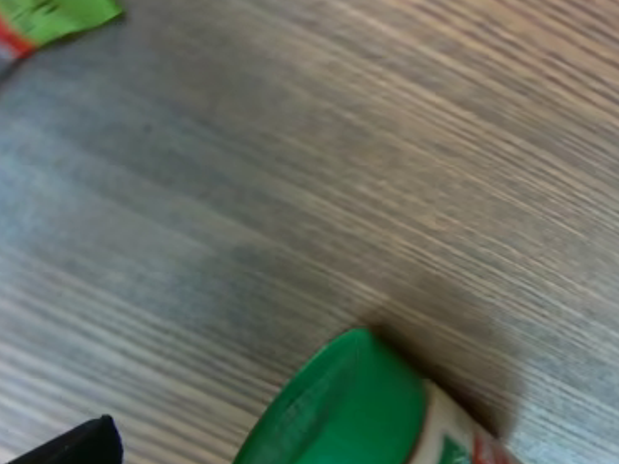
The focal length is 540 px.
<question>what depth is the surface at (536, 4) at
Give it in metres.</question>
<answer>0.143 m</answer>
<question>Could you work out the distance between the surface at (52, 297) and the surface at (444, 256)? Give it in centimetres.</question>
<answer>14.2 cm</answer>
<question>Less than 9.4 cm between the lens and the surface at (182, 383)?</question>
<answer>no</answer>
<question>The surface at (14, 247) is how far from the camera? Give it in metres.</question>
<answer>0.205 m</answer>
